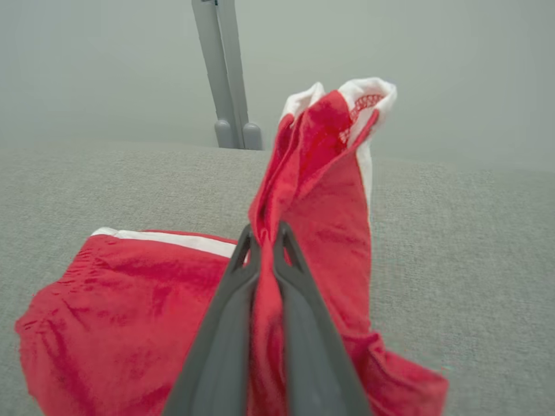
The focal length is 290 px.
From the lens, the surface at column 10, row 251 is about 24.2 cm away.
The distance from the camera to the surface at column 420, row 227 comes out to 25.8 cm.
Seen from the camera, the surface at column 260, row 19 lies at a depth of 48.1 cm.
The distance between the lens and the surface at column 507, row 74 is 48.0 cm.
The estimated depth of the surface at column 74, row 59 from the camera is 59.5 cm.
